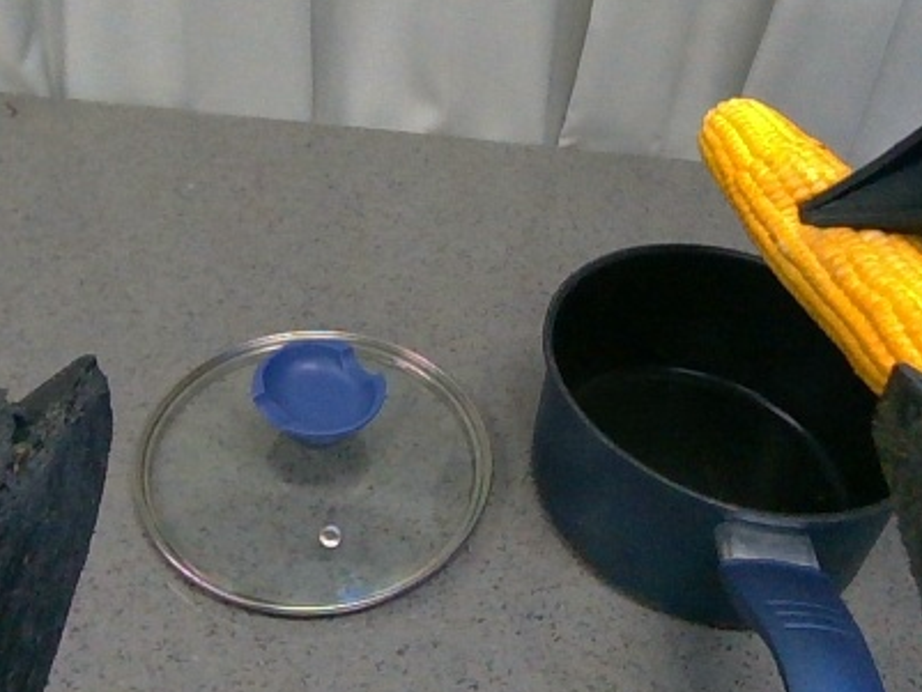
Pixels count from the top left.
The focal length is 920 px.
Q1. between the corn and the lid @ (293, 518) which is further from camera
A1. the lid

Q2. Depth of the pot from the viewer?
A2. 45.8 centimeters

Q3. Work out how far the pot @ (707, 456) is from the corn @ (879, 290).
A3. 18.4 centimeters

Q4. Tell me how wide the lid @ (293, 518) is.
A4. 16.8 centimeters

